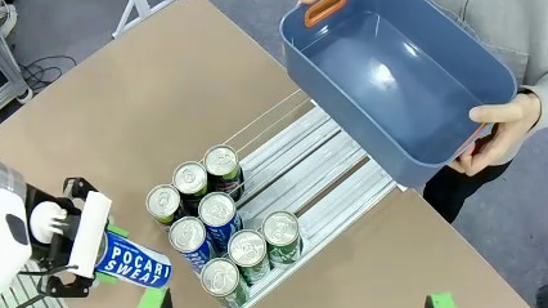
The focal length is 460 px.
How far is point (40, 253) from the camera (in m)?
0.392
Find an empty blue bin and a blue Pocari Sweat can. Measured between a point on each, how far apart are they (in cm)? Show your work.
Empty blue bin: pixel (399, 71), depth ≈ 65.4 cm
Blue Pocari Sweat can: pixel (131, 259), depth ≈ 54.0 cm
Difference across the image ≈ 43.6 cm
Depth difference = 65.4 − 54.0 = 11.4 cm
Straight-line distance = √(difference across the image² + depth difference²) = √(43.6² + 11.4²) = 45.1 cm
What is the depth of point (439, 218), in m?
0.766
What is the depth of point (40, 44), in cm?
212.7
